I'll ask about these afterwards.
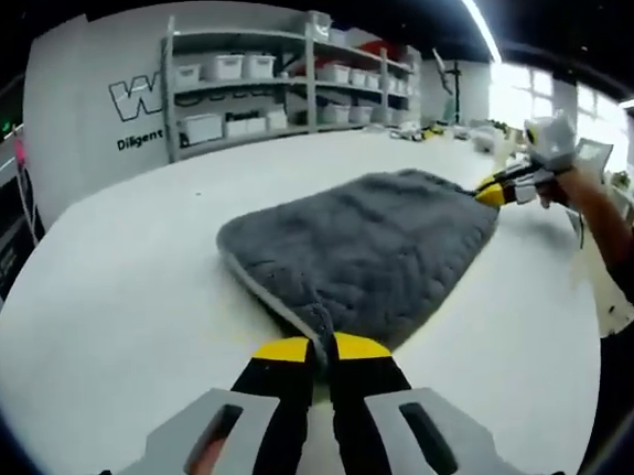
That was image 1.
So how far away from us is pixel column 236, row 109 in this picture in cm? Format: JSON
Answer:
{"estimate_cm": 238.4}
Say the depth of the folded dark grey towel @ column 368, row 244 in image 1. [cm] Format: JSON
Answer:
{"estimate_cm": 18.7}
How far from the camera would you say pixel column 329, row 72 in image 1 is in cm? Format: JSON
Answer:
{"estimate_cm": 248.2}
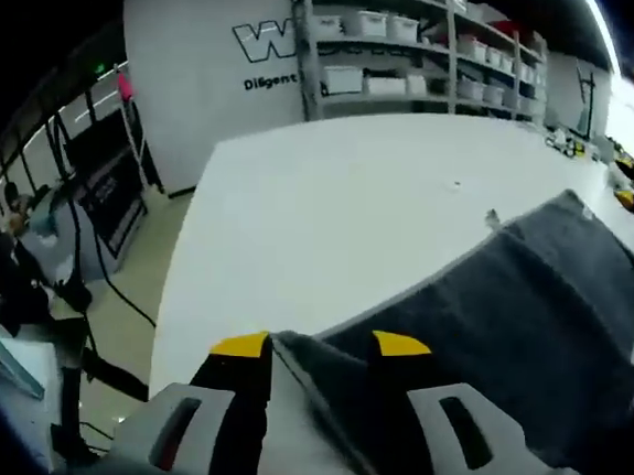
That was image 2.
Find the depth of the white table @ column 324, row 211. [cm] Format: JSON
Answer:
{"estimate_cm": 33.4}
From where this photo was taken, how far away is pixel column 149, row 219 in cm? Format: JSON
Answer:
{"estimate_cm": 188.7}
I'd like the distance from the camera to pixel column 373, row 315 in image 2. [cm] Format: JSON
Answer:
{"estimate_cm": 20.0}
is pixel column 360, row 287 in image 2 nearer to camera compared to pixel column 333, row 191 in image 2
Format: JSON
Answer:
{"estimate": true}
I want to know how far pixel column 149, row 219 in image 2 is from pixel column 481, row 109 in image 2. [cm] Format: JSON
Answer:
{"estimate_cm": 449.2}
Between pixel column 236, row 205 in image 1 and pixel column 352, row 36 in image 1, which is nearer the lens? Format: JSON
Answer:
{"estimate": "pixel column 236, row 205 in image 1"}
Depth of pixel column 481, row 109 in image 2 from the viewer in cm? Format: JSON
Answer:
{"estimate_cm": 245.0}
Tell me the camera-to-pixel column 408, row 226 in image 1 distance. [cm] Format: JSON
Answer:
{"estimate_cm": 20.3}
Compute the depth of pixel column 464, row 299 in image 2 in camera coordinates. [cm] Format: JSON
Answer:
{"estimate_cm": 19.4}
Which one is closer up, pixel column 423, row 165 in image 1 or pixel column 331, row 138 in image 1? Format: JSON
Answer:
{"estimate": "pixel column 423, row 165 in image 1"}
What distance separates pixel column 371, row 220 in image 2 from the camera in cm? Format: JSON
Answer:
{"estimate_cm": 30.6}
